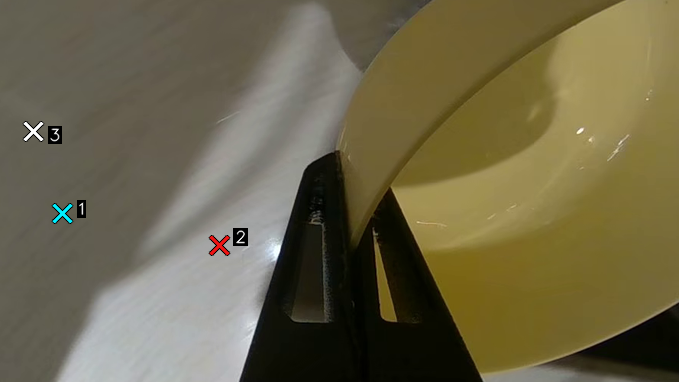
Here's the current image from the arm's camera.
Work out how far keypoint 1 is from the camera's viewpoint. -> 21.8 cm from the camera.
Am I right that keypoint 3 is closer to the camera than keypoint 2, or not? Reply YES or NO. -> YES
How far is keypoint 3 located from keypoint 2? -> approx 10.1 cm
